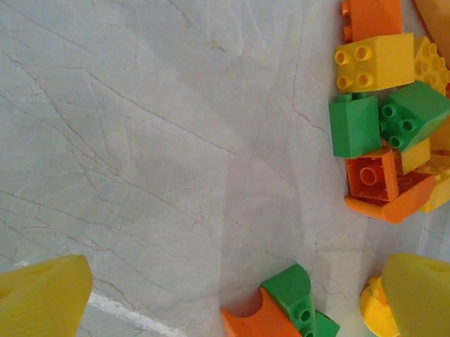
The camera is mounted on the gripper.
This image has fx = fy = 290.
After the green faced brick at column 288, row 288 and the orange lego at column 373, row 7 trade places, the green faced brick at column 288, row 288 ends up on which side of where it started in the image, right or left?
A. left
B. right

B

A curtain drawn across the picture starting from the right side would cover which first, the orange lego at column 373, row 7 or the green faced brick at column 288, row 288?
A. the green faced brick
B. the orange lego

B

